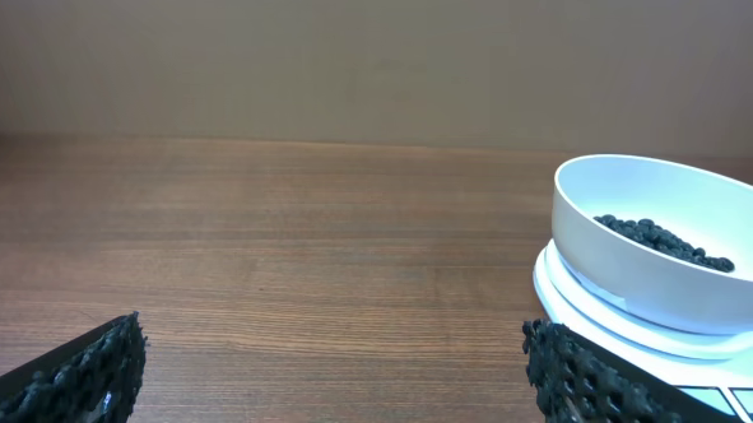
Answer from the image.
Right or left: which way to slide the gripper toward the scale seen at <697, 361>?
right
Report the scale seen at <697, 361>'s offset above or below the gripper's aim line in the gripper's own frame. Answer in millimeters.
142 down
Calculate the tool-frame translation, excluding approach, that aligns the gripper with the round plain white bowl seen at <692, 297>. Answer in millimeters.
201 right / 85 down
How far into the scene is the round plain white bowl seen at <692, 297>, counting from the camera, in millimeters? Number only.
237
